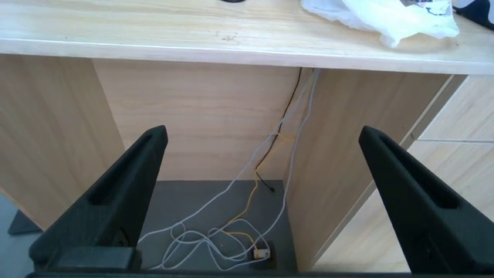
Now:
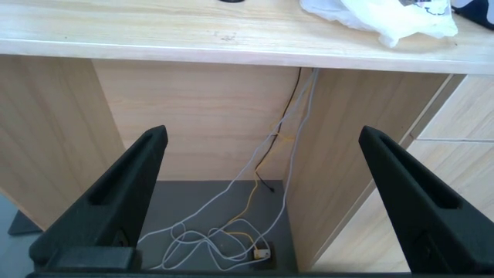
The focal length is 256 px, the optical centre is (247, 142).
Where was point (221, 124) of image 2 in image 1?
[222, 124]
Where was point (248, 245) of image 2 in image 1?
[248, 245]
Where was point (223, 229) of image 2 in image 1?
[223, 229]
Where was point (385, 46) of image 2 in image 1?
[386, 47]
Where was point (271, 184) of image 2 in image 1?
[271, 184]
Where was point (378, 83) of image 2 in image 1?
[379, 84]
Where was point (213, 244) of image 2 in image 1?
[213, 244]
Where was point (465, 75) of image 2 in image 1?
[466, 75]
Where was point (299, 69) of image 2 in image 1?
[300, 69]
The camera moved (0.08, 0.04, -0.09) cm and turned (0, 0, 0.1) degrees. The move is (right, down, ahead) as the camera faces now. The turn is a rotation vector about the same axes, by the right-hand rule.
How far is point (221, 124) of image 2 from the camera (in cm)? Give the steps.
Match in image 1: (222, 124)
Lens distortion: small
With the camera's turn undone = (222, 124) rotated by (0, 0, -0.1) degrees = (222, 124)
Shift in x = 222 - 221 = 1 px, too small to triangulate
Depth: about 103.1 cm
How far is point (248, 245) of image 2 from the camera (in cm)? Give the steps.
Match in image 1: (248, 245)
Lens distortion: small
With the camera's turn undone = (248, 245) rotated by (0, 0, -0.1) degrees = (248, 245)
Shift in x = 248 - 248 = 0 px, too small to triangulate
Depth: about 110.0 cm
